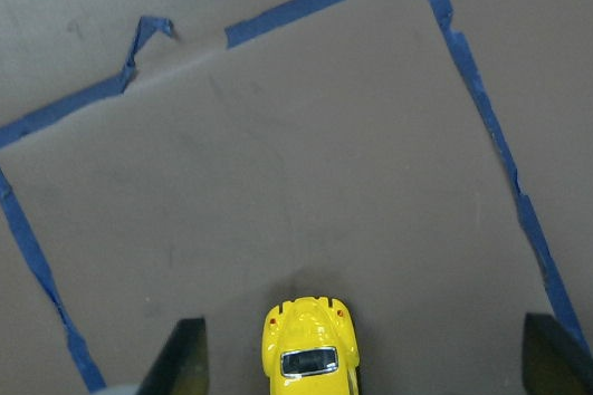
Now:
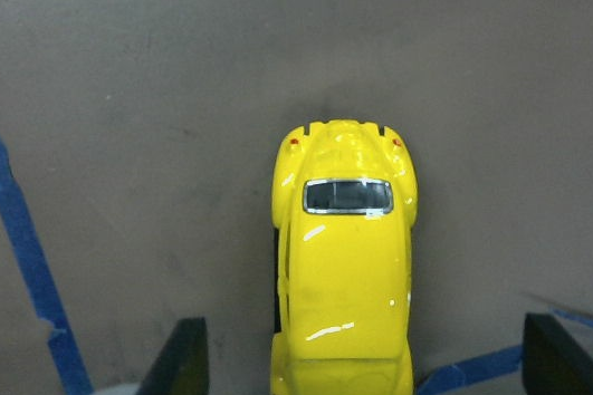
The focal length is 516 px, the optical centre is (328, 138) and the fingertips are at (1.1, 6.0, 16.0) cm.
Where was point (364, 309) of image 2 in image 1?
out of view
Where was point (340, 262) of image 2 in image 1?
out of view
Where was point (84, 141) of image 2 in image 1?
[136, 329]
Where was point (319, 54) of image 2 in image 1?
[284, 252]
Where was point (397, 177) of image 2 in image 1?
[340, 340]
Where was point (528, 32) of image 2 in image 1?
[422, 220]
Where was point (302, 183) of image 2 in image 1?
[279, 354]
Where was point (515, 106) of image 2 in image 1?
[420, 270]
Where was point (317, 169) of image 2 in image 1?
[289, 342]
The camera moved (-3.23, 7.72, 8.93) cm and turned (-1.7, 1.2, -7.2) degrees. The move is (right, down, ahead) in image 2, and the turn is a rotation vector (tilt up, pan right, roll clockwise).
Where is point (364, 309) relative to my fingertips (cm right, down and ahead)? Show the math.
In image 1: out of view, so can't triangulate
Depth by eye: about 14.7 cm
Right of the camera = (x - centre x) * depth / focal length = (364 - 328) * 14.7 / 516 = 1.0 cm
Down from the camera = (y - centre y) * depth / focal length = (309 - 138) * 14.7 / 516 = 4.9 cm
From the fingertips = (right, down, depth) - fingertips = (1.0, 4.9, 14.7) - (1.1, 6.0, 16.0) = (-0.1, -1.1, -1.3) cm
Would the fingertips close on that exact spot? maybe
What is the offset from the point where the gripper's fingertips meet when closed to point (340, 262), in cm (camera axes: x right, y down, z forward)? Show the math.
In image 1: out of view, so can't triangulate
Depth by eye: about 14.9 cm
Right of the camera = (x - centre x) * depth / focal length = (340 - 328) * 14.9 / 516 = 0.3 cm
Down from the camera = (y - centre y) * depth / focal length = (262 - 138) * 14.9 / 516 = 3.6 cm
From the fingertips = (right, down, depth) - fingertips = (0.3, 3.6, 14.9) - (1.1, 6.0, 16.0) = (-0.8, -2.4, -1.1) cm
Would the fingertips close on that exact spot? no
